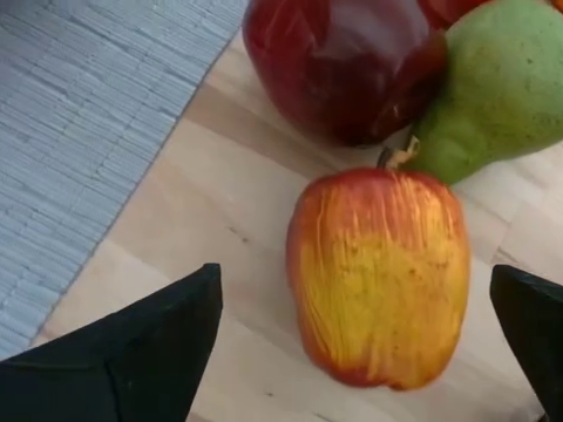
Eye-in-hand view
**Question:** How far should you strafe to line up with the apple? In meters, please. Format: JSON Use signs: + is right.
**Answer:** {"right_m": 0.007}

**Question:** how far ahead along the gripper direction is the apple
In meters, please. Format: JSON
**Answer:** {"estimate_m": 0.019}

